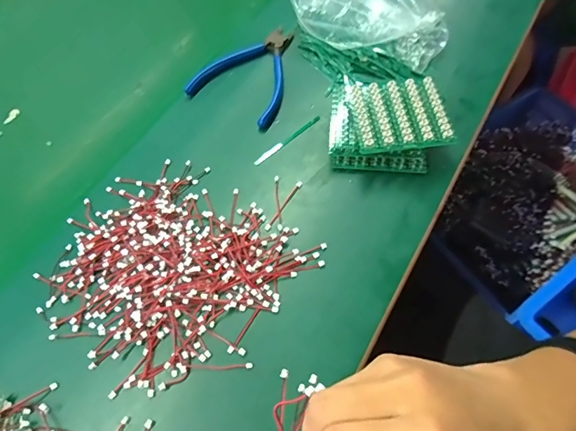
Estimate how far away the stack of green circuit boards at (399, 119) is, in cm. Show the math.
Edge pixels: (329, 130), (454, 130)
Real size across the view ≈ 12.1 cm
Apparent size = 454 - 329 = 125 px
Focal length ≈ 410 px
Depth = focal length · real size / apparent size = 410 · 12.1 / 125 = 39.7 cm
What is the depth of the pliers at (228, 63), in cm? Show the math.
Edge pixels: (186, 94), (293, 35)
Real size across the view ≈ 13.6 cm
Apparent size = √((293 - 186)² + (94 - 35)²) = 122 px
Depth = focal length · real size / apparent size = 410 · 13.6 / 122 = 45.7 cm
